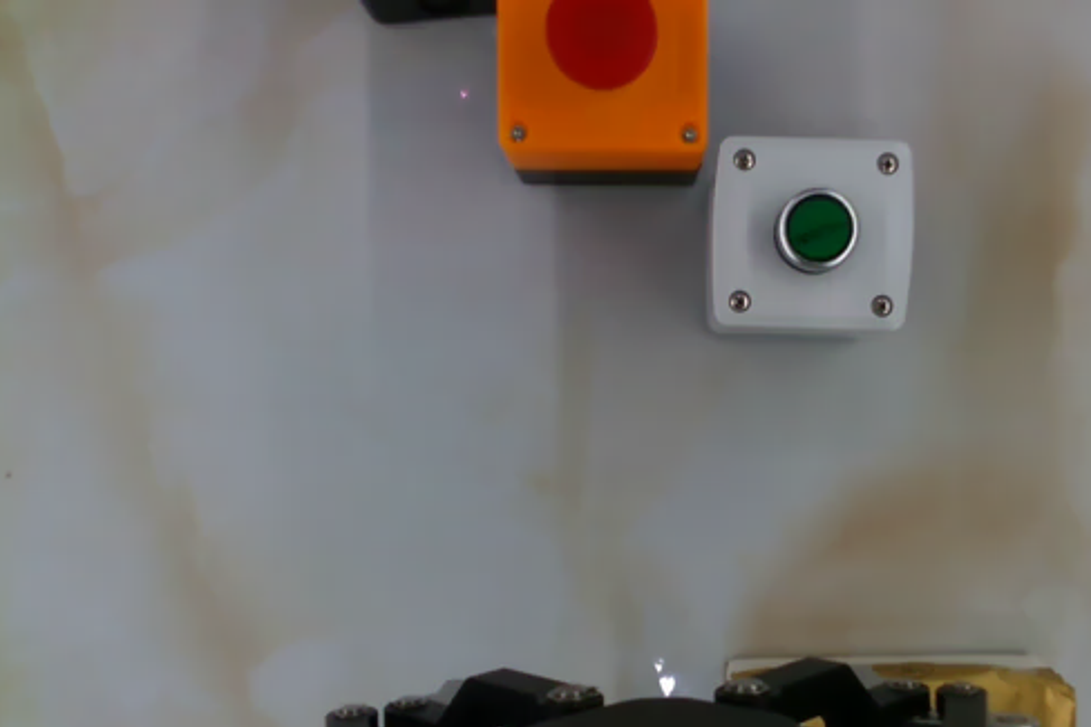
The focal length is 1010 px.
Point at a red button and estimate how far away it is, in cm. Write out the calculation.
Pixel: (591, 59)
Opposite edges: (548, 44), (656, 44)
Span in pixels = 656 - 548 = 108 px
Physical span ≈ 3.8 cm
Distance = focal length × physical span / span in pixels = 1010 × 3.8 / 108 = 35.5 cm
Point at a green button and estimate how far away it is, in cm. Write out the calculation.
Pixel: (819, 220)
Opposite edges: (817, 191), (817, 271)
Span in pixels = 271 - 191 = 80 px
Physical span ≈ 2.9 cm
Distance = focal length × physical span / span in pixels = 1010 × 2.9 / 80 = 36.6 cm
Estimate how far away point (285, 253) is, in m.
0.444
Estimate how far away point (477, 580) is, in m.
0.447
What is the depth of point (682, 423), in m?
0.448
